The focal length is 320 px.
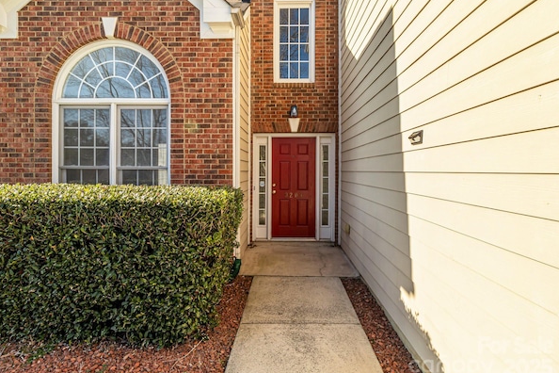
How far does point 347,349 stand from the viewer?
272 centimetres

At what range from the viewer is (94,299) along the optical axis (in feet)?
8.68

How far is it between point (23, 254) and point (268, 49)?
5.22 m

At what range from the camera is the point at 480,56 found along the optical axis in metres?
1.83

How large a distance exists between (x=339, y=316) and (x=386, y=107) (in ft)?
7.27

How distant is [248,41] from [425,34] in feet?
13.2

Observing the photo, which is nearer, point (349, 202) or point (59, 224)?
point (59, 224)

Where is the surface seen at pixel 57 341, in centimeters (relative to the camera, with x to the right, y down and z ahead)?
(-190, 133, 272)

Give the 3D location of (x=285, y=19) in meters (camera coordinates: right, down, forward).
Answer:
(0.12, -3.28, 6.39)

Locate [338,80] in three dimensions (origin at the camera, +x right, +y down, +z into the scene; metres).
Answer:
(1.13, -2.03, 6.25)

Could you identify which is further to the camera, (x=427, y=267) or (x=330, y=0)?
(x=330, y=0)

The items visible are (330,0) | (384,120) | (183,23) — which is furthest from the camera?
(330,0)

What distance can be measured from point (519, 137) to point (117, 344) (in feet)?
10.5

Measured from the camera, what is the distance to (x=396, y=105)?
10.2 feet

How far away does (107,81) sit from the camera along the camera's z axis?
14.4 feet

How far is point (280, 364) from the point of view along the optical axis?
251 centimetres

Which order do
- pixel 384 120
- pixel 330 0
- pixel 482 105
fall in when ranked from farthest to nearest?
1. pixel 330 0
2. pixel 384 120
3. pixel 482 105

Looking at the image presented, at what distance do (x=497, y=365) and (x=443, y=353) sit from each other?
542mm

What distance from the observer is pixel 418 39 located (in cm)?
261

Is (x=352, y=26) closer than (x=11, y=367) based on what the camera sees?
No

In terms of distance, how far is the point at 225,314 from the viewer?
3365 mm

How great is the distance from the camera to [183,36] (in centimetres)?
428

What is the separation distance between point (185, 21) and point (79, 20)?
1407 mm
